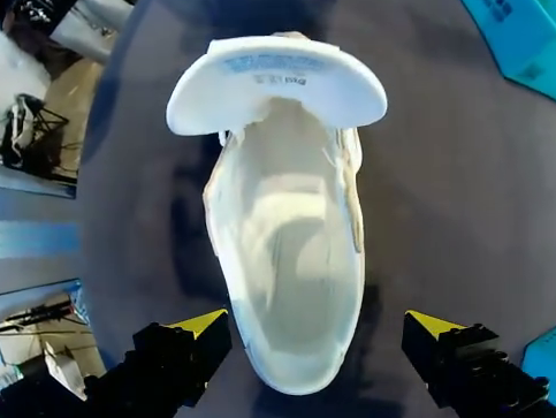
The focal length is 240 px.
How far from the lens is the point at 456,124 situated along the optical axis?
20.9 centimetres

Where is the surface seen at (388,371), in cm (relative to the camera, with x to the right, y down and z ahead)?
(11.2, 17.4, 19.6)

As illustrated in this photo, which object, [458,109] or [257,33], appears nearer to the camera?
[458,109]

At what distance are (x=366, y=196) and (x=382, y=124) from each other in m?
0.078

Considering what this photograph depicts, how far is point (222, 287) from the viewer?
229mm

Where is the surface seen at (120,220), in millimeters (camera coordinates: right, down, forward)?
(-197, 10, 254)

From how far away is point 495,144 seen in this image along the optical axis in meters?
0.199

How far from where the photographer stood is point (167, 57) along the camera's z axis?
0.885 feet

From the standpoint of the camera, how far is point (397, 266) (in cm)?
20.7

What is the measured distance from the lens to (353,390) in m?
0.199

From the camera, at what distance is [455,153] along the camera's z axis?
20.7 cm

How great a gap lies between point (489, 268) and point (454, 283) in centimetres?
5.5

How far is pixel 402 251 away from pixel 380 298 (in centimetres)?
5.1

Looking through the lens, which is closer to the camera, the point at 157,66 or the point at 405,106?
the point at 405,106

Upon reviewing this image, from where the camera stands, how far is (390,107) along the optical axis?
221 mm

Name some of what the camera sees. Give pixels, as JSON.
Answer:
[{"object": "shoe", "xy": [289, 255]}]

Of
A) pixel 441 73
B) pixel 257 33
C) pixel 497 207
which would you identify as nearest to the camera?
pixel 497 207

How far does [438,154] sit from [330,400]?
0.295m
